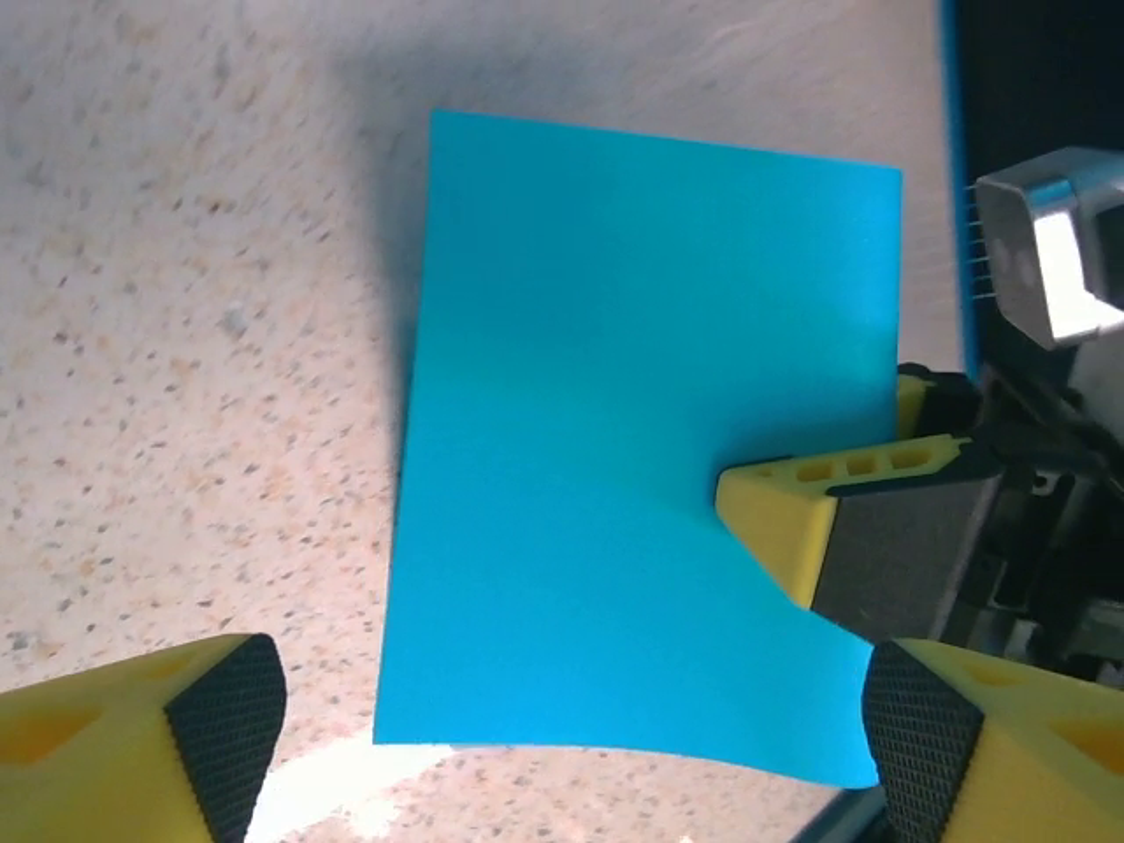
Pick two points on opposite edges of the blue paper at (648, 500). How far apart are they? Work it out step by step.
Actual size ≈ 17.6 cm
Endpoints: (625, 747), (682, 142)
Apparent size = √((682 − 625)² + (747 − 142)²) = 608 px
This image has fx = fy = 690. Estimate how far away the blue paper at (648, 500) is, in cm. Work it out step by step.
Distance = focal length × actual size / apparent size = 690 × 17.6 / 608 = 20.0 cm
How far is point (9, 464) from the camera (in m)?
0.155
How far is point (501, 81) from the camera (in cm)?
26.2
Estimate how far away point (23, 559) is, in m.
0.156
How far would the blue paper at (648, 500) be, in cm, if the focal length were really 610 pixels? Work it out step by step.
Distance = focal length × actual size / apparent size = 610 × 17.6 / 608 = 17.7 cm
